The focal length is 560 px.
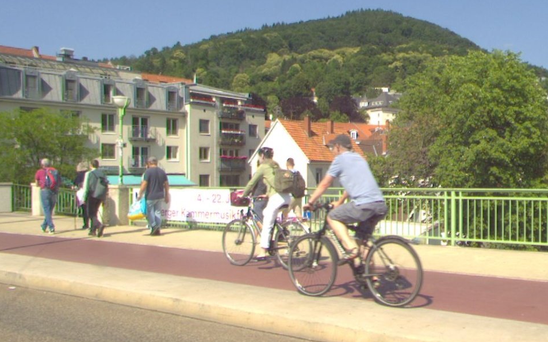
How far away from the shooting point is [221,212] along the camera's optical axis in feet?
46.9

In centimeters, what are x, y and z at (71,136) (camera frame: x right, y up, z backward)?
(-1396, 235, -4374)

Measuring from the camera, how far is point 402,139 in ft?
118

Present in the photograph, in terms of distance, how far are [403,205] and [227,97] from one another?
2392 inches

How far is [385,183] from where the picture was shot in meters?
5.74

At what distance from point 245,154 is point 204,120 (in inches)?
260

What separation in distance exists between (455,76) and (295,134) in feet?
75.5

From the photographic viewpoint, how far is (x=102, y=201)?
1412cm

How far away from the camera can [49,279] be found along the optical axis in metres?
8.75

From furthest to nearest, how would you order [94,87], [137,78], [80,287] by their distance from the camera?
[137,78]
[94,87]
[80,287]

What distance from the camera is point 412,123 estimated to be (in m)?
34.7

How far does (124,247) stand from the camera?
11608 millimetres

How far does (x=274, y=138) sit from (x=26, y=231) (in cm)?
4102

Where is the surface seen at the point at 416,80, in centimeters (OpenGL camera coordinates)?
(945, 584, -3659)

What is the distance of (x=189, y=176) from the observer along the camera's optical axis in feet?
198

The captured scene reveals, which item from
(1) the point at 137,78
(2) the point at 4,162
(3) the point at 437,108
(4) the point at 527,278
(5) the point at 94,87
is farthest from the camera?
(1) the point at 137,78

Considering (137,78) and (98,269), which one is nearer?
(98,269)

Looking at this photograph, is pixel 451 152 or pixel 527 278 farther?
pixel 451 152

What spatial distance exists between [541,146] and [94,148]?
31.9 m

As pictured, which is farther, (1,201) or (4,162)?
(4,162)

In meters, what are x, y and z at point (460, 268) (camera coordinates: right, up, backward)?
(2.65, -1.35, -7.74)

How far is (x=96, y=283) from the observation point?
801cm

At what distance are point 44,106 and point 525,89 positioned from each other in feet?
117
